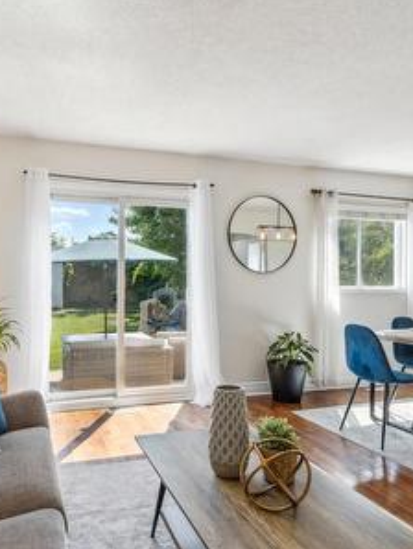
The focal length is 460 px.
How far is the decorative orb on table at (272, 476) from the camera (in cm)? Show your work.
Edge pixels: (240, 478), (311, 478)
Actual size ≈ 23.9 cm
Apparent size = 311 − 240 = 71 px
Depth = focal length × actual size ÷ apparent size = 460 × 23.9 ÷ 71 = 154.8 cm
